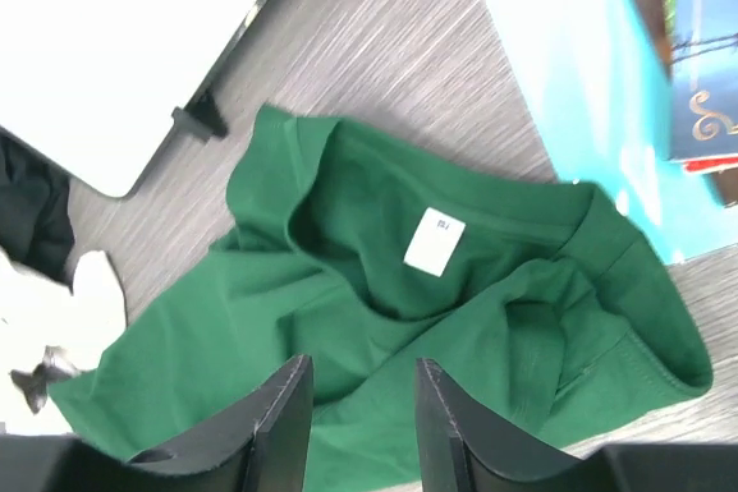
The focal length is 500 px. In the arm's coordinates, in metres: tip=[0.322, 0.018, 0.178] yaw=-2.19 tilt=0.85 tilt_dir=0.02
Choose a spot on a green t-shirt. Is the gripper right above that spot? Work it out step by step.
Green t-shirt: at (554, 313)
Going straight down, the gripper lands at: (498, 300)
Gap right in the image ≈ 0.021 m
Gap up in the image ≈ -0.009 m
Image right, in the arm's axes = (cos(yaw), sin(yaw)) = (cos(-2.19), sin(-2.19)) = (-0.580, -0.814)
Image up, in the arm's axes = (-sin(yaw), cos(yaw)) = (0.814, -0.580)
Move = gap right × image right + gap up × image up = 0.021 × (-0.580, -0.814) + (-0.009) × (0.814, -0.580) = (-0.020, -0.012) m
Target = tip + move = (0.322, 0.018) + (-0.020, -0.012) = (0.302, 0.006) m
Distance to move = √((-0.020)² + (-0.012)²) = 0.023 m
Lined up (within 0.02 m)? 0.023 ≥ 0.02, so no
